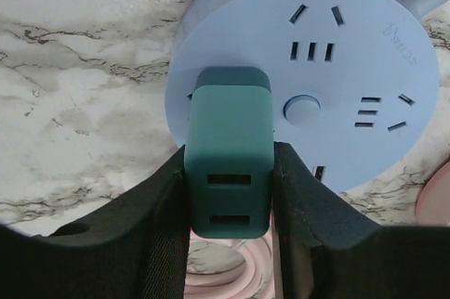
<question>If the round blue power socket were picked up and set down at the dark teal plug adapter, which way would it have moved across the image: left or right?</question>
<answer>Left.</answer>
<question>Which is it in the photo: is the round blue power socket up or down from the dark teal plug adapter?</question>
<answer>Up.</answer>
